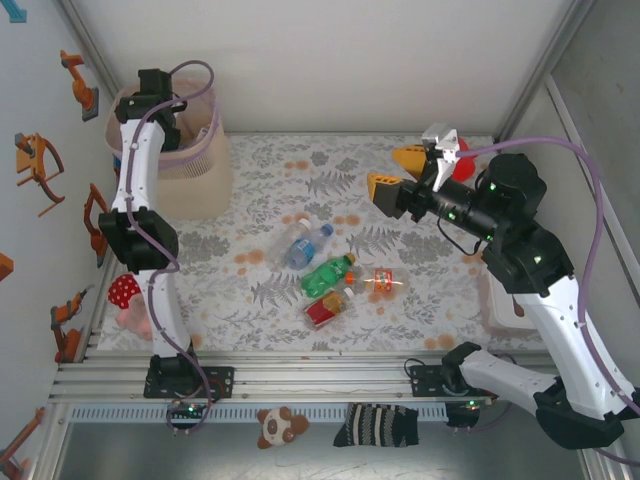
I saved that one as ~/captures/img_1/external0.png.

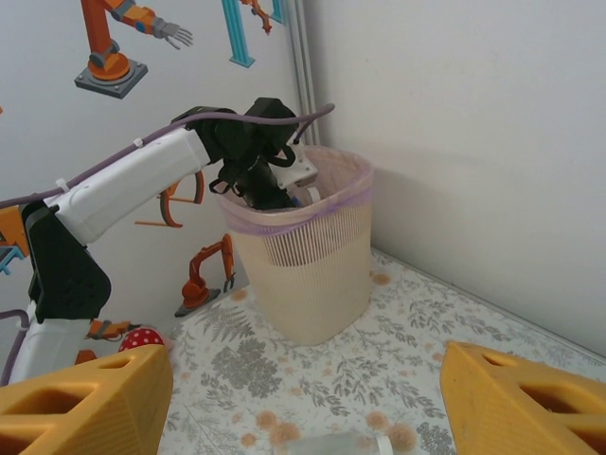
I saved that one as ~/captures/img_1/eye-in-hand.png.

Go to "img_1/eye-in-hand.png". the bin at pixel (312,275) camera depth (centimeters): 61.9
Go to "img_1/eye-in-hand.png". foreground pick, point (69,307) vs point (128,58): point (69,307)
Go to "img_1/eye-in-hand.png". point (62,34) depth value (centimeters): 59.4
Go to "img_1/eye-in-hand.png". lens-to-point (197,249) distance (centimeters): 87.8
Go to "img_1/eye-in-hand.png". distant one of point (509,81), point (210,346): point (210,346)
